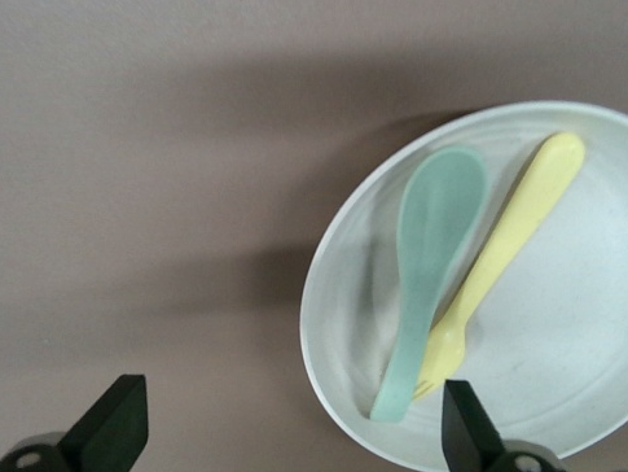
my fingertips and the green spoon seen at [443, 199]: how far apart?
11.0 centimetres.

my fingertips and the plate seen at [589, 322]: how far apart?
18.3 centimetres.

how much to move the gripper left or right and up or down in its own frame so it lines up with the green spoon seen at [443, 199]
Right: 6.1 centimetres, then up: 6.5 centimetres.

